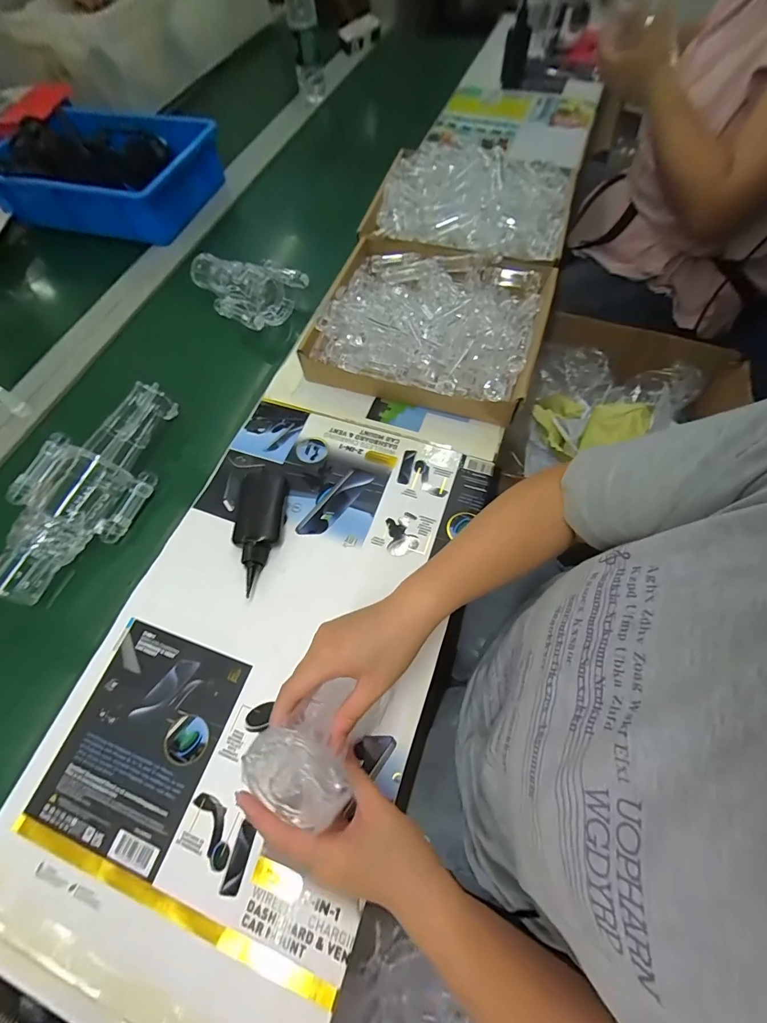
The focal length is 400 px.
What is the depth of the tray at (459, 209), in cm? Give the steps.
Endpoints: (382, 184), (567, 219)
Actual size ≈ 30.5 cm
Size in the image = sqrt((567 - 382)^2 + (219 - 184)^2) = 188 px
Distance from the camera = focal length * actual size / size in the image = 400 * 30.5 / 188 = 64.9 cm
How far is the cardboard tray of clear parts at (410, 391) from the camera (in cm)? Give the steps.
Endpoints: (323, 300), (539, 349)
Actual size ≈ 31.8 cm
Size in the image = sqrt((539 - 323)^2 + (349 - 300)^2) = 221 px
Distance from the camera = focal length * actual size / size in the image = 400 * 31.8 / 221 = 57.6 cm
